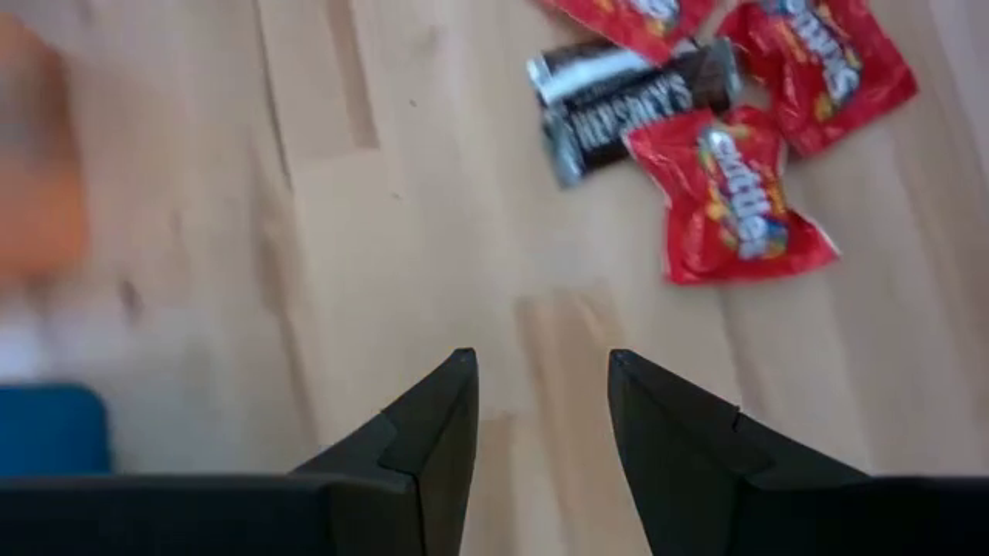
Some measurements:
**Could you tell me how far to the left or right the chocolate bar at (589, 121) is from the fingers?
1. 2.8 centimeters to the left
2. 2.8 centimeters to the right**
2

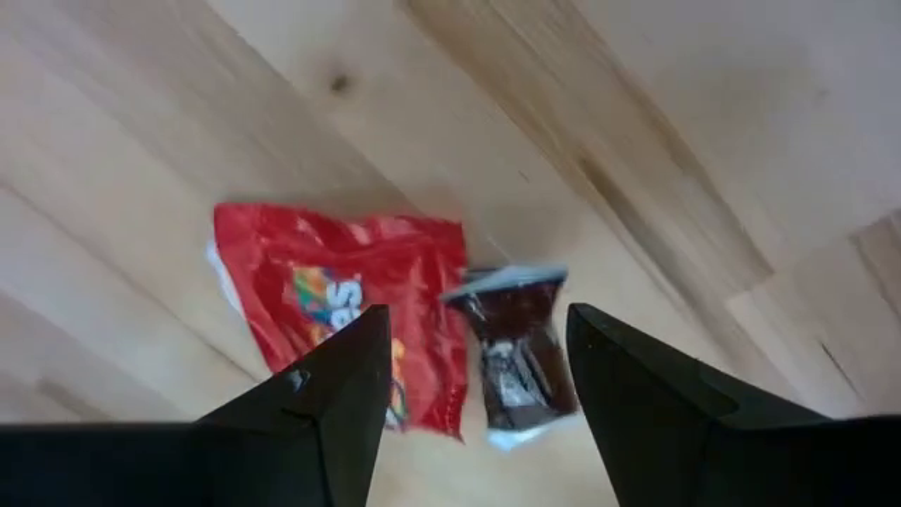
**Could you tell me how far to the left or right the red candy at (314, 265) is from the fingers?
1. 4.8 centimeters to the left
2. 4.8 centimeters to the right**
1

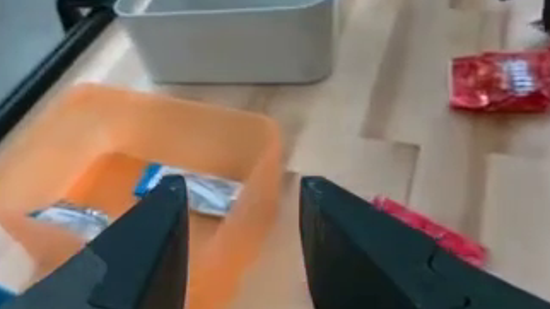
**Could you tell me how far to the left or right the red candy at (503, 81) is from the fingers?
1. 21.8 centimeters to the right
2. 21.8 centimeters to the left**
1

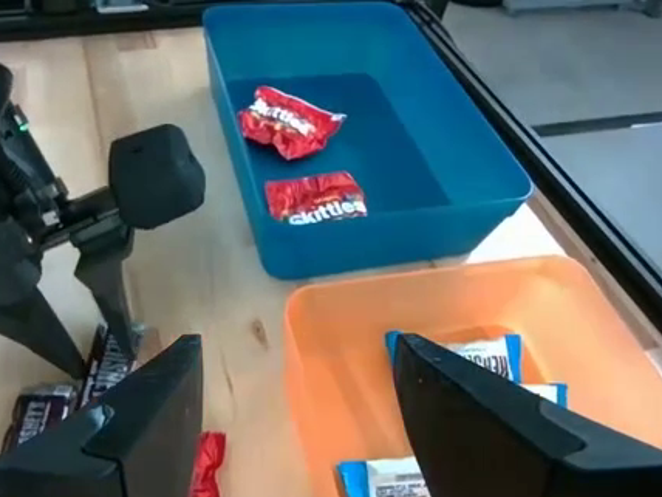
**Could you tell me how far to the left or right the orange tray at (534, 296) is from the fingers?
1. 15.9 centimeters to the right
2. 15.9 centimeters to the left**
1

